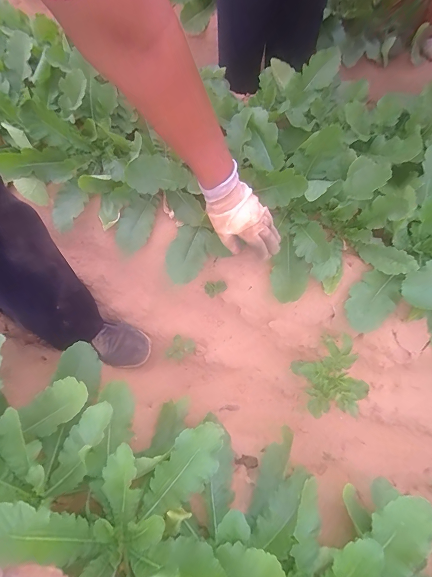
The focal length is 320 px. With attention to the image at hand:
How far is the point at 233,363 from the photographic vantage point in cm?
74.3

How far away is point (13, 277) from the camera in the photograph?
541 millimetres

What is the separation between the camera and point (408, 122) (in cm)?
69.3

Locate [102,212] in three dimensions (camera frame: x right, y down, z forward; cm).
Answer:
(-24.1, -16.1, 67.4)

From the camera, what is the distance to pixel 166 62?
308 mm

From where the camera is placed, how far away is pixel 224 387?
74.5cm

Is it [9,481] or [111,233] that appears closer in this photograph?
[9,481]

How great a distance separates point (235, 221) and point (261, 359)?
0.365m

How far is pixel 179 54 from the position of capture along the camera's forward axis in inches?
12.32

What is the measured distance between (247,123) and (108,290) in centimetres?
48.1

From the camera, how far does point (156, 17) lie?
0.274 m

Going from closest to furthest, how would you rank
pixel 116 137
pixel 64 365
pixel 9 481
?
pixel 9 481, pixel 64 365, pixel 116 137

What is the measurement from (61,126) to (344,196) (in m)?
0.601

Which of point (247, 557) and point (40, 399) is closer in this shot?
point (247, 557)

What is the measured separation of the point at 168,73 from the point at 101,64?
0.209 ft

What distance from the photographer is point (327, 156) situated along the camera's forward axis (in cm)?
63.2

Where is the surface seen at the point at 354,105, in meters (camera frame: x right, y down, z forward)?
(0.289, -0.384, 0.663)

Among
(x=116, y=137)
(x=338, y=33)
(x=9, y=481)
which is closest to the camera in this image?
(x=9, y=481)

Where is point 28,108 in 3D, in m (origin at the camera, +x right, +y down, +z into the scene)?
(-0.378, -0.362, 0.637)

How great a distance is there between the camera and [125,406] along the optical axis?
0.531 metres

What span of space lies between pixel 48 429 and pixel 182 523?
26.2cm

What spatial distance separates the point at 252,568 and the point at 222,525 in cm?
6.4

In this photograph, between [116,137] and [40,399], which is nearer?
[40,399]
